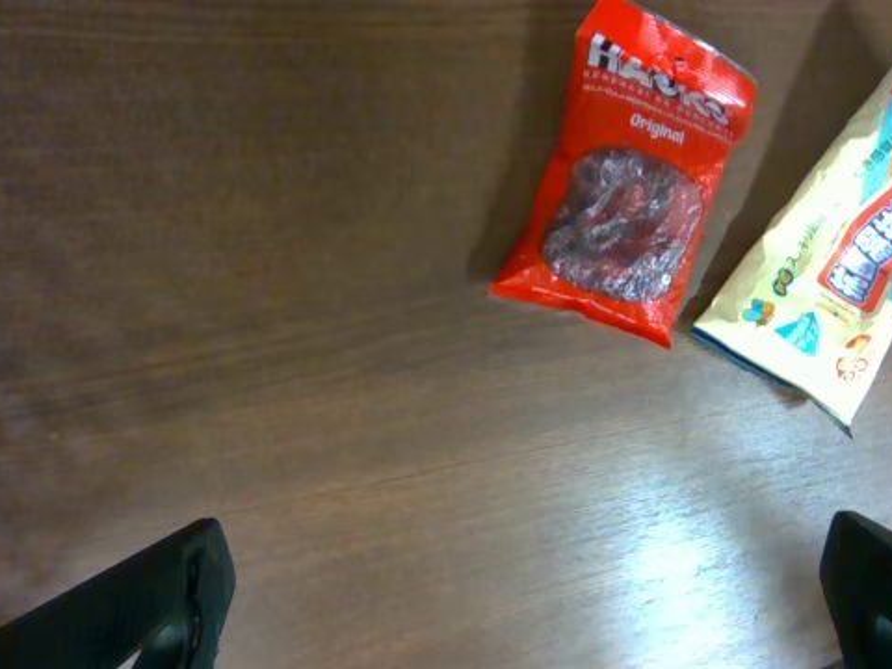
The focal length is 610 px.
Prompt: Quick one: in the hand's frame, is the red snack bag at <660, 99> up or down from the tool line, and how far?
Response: Go 0.045 m up.

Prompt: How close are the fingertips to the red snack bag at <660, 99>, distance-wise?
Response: 0.275 m, roughly.

